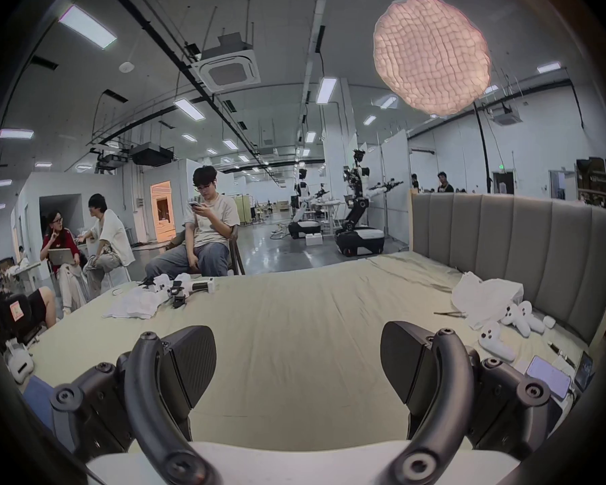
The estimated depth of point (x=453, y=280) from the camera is 61.5cm.
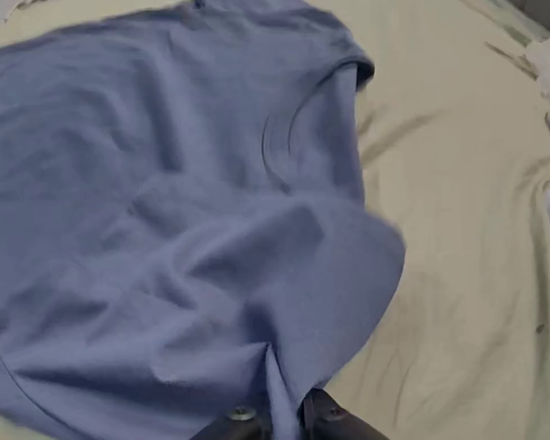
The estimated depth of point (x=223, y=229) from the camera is 17.6cm.
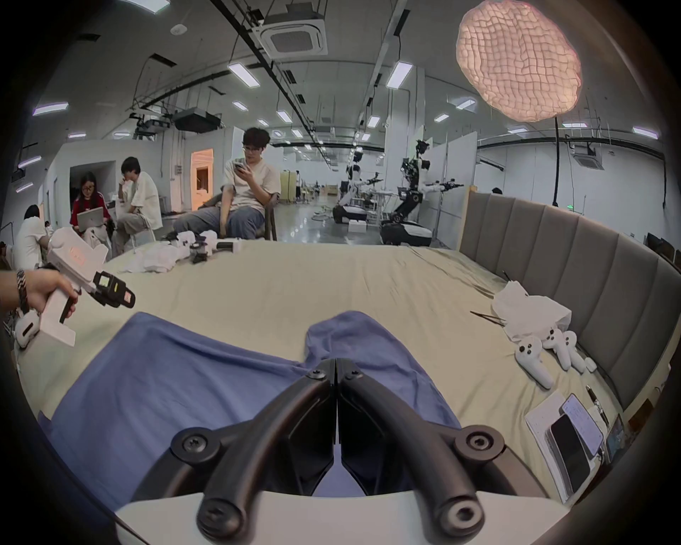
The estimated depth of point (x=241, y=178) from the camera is 124.1cm.
